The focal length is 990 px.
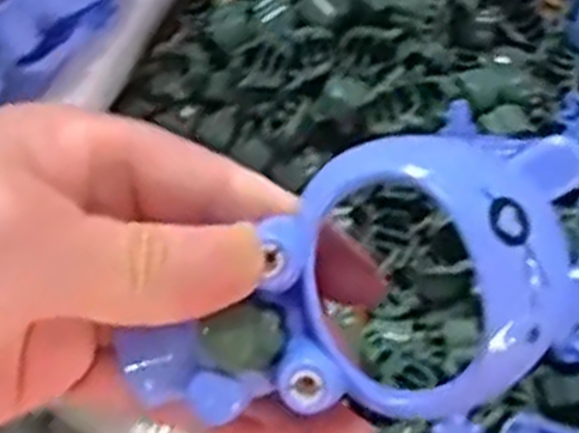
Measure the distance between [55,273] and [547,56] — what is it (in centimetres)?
23.1

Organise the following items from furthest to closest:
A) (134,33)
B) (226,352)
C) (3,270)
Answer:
1. (134,33)
2. (226,352)
3. (3,270)

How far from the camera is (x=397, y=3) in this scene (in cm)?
34.7

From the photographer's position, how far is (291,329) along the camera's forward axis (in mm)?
209

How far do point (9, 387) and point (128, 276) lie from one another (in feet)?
0.15

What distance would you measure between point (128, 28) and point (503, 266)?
0.18 meters

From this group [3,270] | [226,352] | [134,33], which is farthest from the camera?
[134,33]

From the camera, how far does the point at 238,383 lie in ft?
0.68

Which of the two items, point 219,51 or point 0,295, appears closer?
point 0,295

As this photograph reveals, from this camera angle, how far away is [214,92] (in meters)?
0.34

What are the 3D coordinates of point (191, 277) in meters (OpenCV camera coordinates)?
(-0.019, 0.012, 0.195)

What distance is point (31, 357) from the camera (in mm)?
219

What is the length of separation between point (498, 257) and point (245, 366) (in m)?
0.06

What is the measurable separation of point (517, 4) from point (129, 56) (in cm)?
14.3

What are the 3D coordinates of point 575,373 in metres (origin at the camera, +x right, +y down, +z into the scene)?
(0.088, 0.048, 0.309)

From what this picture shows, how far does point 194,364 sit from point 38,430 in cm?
11.5

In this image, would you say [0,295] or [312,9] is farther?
[312,9]

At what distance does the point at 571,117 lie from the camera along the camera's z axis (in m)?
0.35

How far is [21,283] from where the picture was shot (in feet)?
0.61

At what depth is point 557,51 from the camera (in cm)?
36.5

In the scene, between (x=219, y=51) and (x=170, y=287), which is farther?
(x=219, y=51)

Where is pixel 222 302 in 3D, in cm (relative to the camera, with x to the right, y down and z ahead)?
(-1.3, 1.7, 19.7)

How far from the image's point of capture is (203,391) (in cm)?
21.0
